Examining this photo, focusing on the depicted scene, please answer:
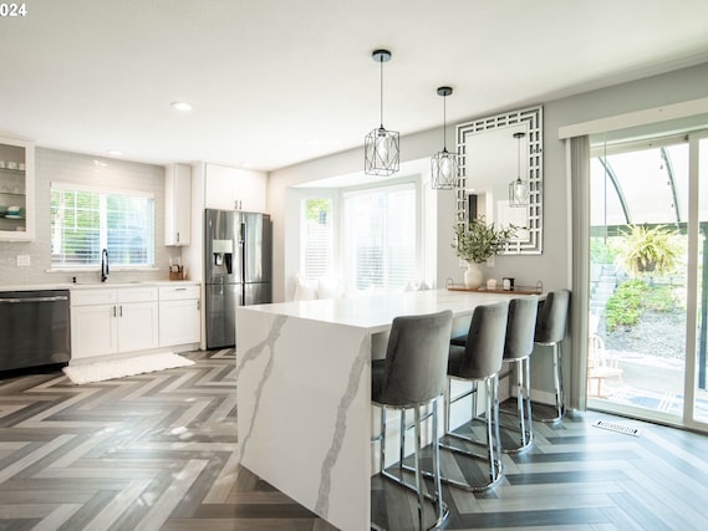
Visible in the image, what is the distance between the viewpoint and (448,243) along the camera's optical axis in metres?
4.08

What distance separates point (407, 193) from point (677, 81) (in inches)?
118

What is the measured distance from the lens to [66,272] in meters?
5.17

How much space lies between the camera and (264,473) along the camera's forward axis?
2303 mm

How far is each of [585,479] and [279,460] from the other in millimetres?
1707

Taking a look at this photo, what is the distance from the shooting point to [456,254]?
13.1ft

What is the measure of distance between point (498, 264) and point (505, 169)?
33.7 inches

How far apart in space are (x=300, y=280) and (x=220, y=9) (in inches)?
161

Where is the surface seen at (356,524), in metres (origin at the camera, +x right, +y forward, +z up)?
(0.01, 1.80, -1.14)

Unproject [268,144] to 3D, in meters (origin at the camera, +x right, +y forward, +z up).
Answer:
(-0.99, 4.78, 1.40)

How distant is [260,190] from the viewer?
6.24 meters

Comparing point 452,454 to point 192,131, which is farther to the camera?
point 192,131

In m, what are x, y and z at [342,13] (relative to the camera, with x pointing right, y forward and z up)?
(-0.06, 2.20, 1.36)

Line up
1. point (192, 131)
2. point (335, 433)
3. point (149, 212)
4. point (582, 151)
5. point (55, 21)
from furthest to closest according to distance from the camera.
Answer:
point (149, 212)
point (192, 131)
point (582, 151)
point (55, 21)
point (335, 433)

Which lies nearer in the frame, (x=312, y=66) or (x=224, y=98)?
(x=312, y=66)

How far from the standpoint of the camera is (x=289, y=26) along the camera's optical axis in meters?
2.34

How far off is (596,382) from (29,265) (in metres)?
6.12

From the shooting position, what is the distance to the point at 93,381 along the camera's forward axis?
4198 mm

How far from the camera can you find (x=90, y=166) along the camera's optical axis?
5.36m

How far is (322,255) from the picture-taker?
20.4 ft

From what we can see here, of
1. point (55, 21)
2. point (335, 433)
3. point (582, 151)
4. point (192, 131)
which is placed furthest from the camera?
point (192, 131)

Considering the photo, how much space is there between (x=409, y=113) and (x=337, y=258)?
2.89 meters

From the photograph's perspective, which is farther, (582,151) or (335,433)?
(582,151)
